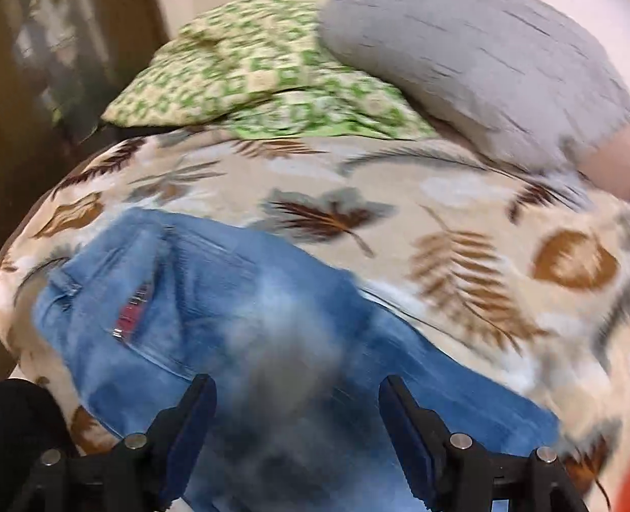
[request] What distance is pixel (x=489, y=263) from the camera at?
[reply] 0.287 metres.
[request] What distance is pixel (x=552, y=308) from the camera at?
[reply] 0.242 metres.
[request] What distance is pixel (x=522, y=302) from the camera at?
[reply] 0.251 metres.
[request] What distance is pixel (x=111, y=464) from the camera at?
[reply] 0.051 metres.
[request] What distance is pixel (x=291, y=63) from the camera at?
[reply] 0.465 metres.
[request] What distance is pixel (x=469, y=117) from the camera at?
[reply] 0.391 metres.
